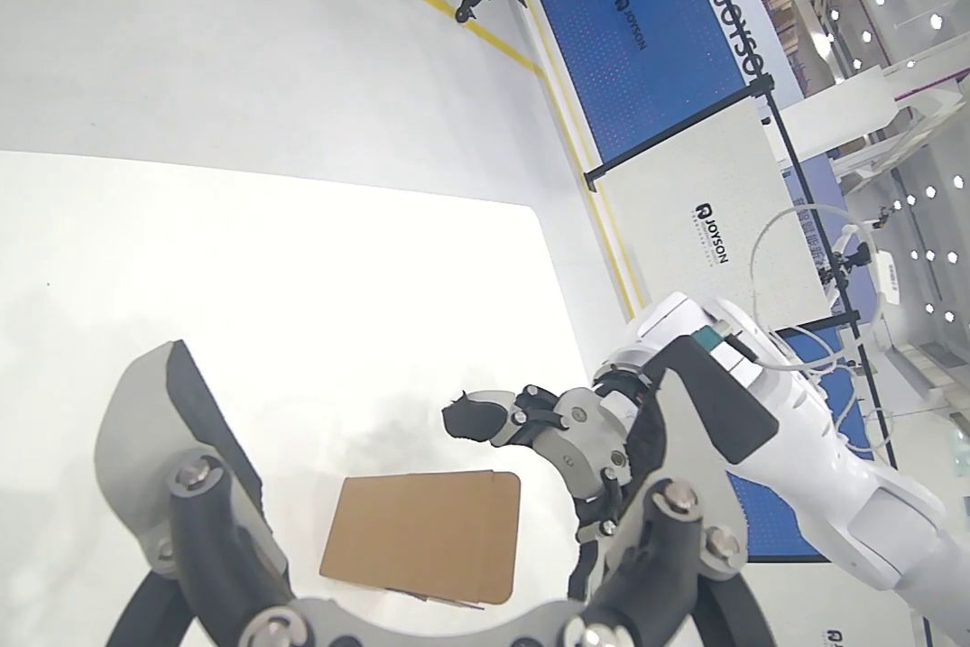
### I need the width of the carton @ x=427, y=534. [inches] Leave out the unit.
3.0

### What's the distance to the carton @ x=427, y=534 from the camera position? [inches] Leave out the unit.
11.0

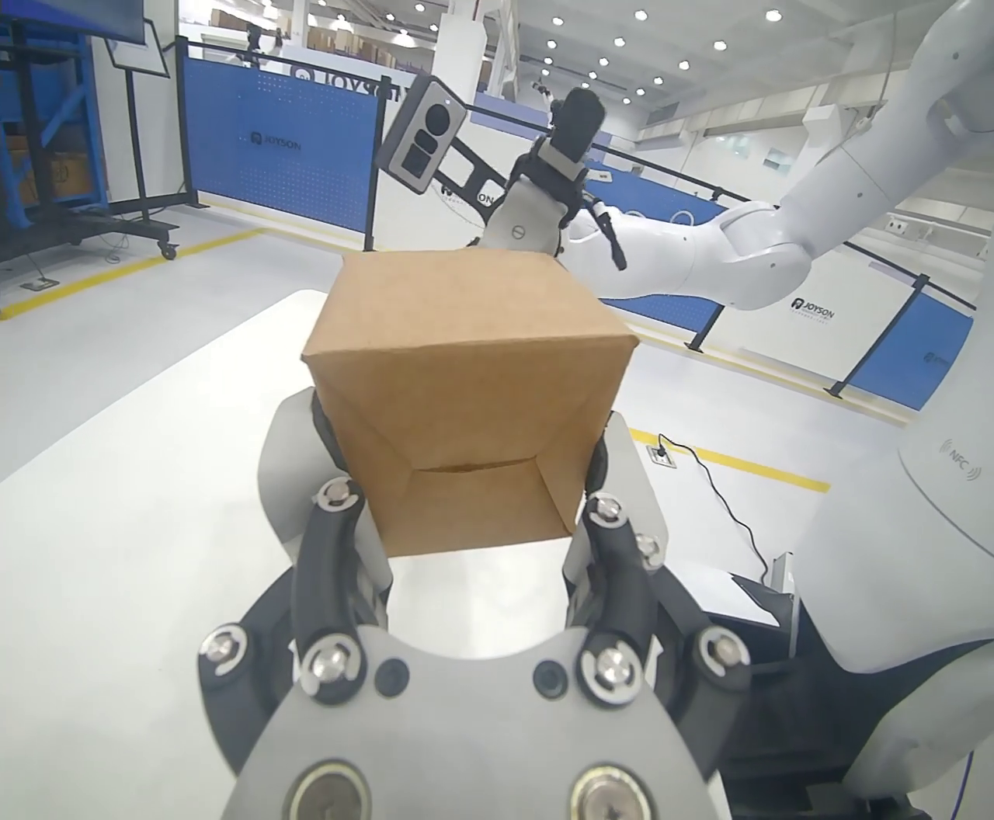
### I need the width of the brown carton @ x=466, y=350. [inches] Leave out the unit.
3.0

### What's the distance to the brown carton @ x=466, y=350 from the camera position? [inches] Leave out the unit.
3.4

